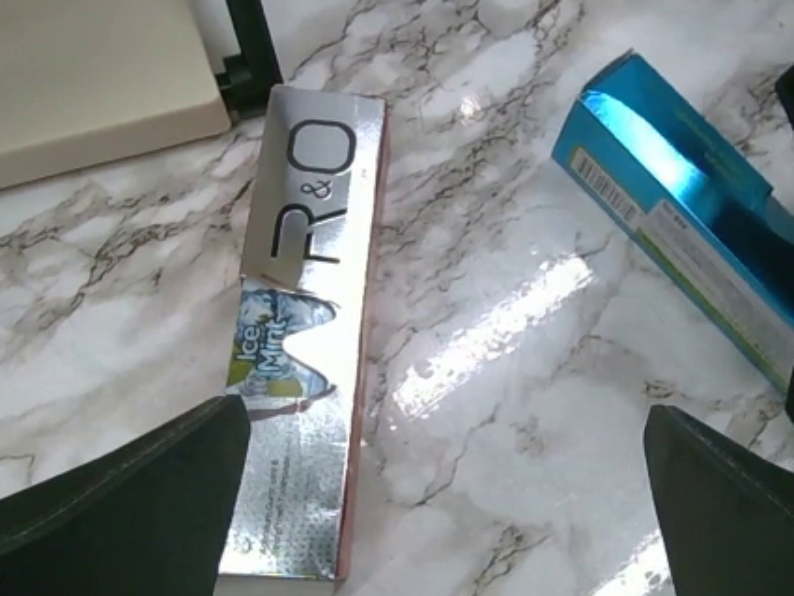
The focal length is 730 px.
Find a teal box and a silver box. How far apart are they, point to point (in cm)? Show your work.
Teal box: pixel (682, 193), depth ≈ 29.5 cm
Silver box: pixel (318, 189), depth ≈ 27.8 cm
Offset across the image ≈ 14.3 cm
Depth offset = 29.5 - 27.8 = 1.7 cm
Distance = sqrt(offset across the image^2 + depth offset^2) = sqrt(14.3^2 + 1.7^2) = 14.4 cm
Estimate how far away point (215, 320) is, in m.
0.300
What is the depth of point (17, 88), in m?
0.290
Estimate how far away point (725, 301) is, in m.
0.314
